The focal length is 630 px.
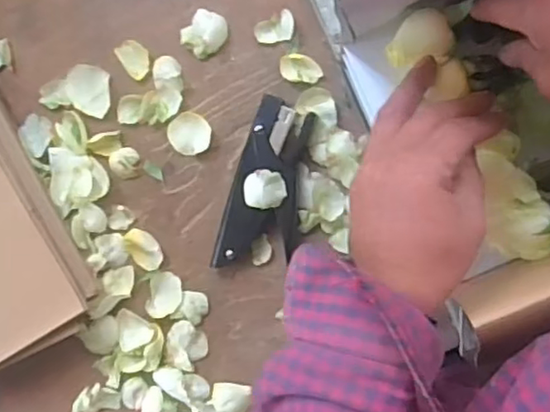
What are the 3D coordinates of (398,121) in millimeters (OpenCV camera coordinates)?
(73, -50, 374)

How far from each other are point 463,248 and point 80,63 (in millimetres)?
380

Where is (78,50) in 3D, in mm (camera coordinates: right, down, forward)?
(-176, -140, 566)

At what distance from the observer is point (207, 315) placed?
1.831ft

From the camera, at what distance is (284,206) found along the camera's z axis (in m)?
0.52

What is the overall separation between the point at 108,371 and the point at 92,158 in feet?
0.61

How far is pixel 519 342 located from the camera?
0.36 m

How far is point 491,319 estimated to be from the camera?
36.2cm

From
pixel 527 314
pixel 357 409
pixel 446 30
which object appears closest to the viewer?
pixel 357 409

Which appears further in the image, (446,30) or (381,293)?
(446,30)

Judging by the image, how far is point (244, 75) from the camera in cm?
55.0

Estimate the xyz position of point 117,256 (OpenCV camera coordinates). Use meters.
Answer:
(-0.139, 0.044, 0.560)

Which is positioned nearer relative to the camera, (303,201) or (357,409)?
(357,409)

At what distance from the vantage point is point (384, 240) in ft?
1.14

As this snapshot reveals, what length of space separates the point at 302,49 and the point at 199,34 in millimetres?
88

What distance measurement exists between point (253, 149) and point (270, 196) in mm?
43

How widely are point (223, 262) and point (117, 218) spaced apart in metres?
0.11

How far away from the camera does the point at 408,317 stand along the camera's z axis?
329mm

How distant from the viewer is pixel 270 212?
0.53m

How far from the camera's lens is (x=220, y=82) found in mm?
553

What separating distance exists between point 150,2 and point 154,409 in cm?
35.9

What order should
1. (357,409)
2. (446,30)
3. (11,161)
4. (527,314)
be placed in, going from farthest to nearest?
(11,161) > (446,30) > (527,314) > (357,409)

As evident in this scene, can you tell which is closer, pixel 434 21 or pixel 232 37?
pixel 434 21
